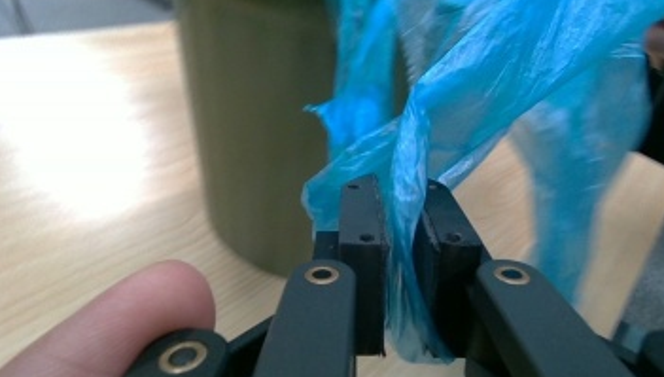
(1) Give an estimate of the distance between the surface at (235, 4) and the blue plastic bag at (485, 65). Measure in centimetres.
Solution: 11.3 centimetres.
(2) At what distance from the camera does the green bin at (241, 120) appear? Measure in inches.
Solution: 7.9 inches.
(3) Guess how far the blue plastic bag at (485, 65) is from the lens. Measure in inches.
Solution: 3.7 inches.
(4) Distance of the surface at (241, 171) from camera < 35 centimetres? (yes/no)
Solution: Yes.
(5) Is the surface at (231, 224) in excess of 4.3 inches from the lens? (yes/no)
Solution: Yes.
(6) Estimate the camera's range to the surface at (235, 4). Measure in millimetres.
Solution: 166 millimetres.
